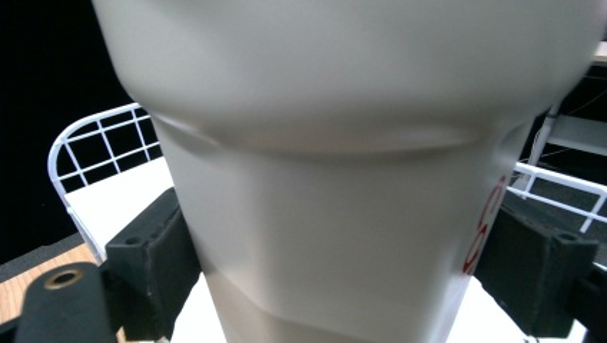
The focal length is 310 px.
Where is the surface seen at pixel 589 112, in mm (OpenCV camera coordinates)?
(1302, -269, 1407)

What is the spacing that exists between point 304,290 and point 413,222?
27mm

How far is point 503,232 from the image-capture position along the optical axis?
2.98 inches

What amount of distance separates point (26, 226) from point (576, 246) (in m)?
1.84

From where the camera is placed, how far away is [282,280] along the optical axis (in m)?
0.06

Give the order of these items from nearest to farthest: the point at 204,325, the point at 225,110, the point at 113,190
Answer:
the point at 225,110 → the point at 204,325 → the point at 113,190

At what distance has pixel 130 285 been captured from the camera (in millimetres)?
66

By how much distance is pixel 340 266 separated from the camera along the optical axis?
61 mm

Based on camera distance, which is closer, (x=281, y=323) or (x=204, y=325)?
(x=281, y=323)

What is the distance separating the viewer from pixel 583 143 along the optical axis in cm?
139.0

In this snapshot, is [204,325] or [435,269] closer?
[435,269]

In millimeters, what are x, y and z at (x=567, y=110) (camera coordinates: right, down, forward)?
(1230, -281, 1435)

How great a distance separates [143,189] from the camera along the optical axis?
24.1 centimetres

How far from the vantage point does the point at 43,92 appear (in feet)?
4.05

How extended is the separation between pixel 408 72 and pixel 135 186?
0.824ft

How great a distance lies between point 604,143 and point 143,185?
1.83m

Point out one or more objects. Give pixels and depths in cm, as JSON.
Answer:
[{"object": "tumbler", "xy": [344, 177], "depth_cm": 5.0}]

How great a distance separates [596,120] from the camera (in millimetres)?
1358
